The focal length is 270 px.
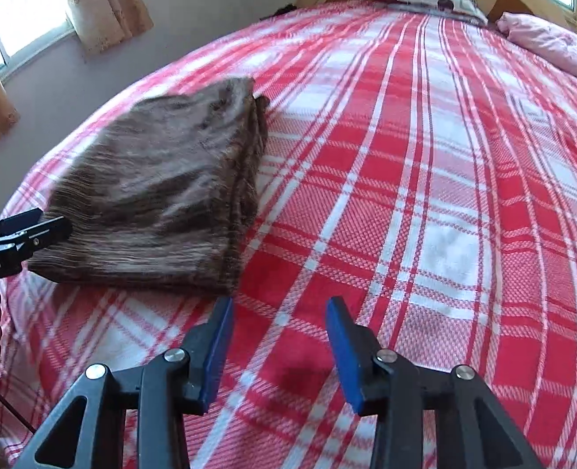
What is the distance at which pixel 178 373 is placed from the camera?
0.068 meters

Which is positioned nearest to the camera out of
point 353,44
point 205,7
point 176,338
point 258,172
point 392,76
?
point 176,338

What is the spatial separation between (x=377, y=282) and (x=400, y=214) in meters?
0.055

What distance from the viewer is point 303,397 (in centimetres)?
11.1

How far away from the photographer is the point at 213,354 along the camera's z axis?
0.261 ft

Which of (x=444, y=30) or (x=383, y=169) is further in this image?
(x=444, y=30)

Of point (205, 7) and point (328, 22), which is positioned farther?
point (205, 7)

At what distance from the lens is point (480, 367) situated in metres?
0.101

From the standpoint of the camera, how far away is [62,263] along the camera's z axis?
152 mm

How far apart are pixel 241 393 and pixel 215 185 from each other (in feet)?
0.382

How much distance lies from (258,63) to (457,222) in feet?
1.376

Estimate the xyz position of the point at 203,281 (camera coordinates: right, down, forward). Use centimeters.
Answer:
(-4.5, 2.5, 13.8)

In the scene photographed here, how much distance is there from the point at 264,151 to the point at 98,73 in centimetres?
129.2

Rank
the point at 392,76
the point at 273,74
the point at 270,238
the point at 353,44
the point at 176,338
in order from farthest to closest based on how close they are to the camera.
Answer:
1. the point at 353,44
2. the point at 273,74
3. the point at 392,76
4. the point at 270,238
5. the point at 176,338

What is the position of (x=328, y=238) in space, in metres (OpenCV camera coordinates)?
(0.025, 0.002, 0.167)

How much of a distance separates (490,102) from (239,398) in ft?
1.385

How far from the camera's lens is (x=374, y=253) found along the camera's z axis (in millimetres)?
156

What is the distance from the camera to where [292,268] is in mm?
157

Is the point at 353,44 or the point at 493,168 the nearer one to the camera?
the point at 493,168

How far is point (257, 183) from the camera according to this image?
0.206 metres

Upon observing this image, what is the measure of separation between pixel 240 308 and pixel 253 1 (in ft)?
6.990

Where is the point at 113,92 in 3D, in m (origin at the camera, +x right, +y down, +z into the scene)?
(-0.861, -0.706, 0.997)

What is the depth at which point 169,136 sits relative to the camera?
0.737 ft
